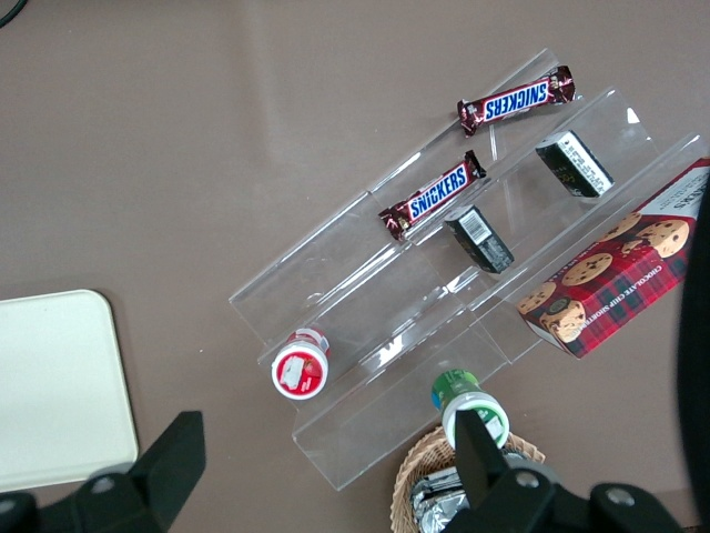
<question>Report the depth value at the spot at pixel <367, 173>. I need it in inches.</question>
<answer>About 22.4 in</answer>
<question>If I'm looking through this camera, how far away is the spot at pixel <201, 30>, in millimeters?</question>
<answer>About 549 mm</answer>
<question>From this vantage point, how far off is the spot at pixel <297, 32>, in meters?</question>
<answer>About 0.551 m</answer>
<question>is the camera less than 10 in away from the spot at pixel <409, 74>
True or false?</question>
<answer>False</answer>
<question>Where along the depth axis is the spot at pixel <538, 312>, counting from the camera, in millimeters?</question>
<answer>About 408 mm</answer>
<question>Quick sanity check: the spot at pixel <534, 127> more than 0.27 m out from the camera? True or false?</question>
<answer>True</answer>
